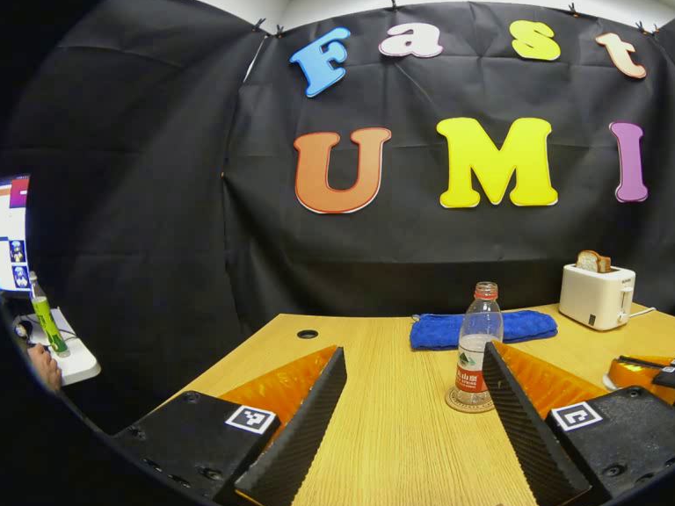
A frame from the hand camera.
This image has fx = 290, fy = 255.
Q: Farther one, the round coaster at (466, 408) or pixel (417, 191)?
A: pixel (417, 191)
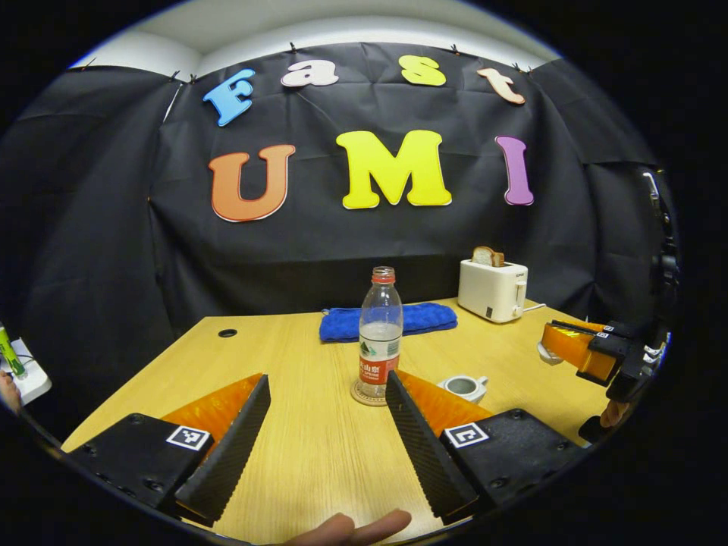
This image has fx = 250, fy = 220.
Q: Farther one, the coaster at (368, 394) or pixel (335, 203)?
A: pixel (335, 203)
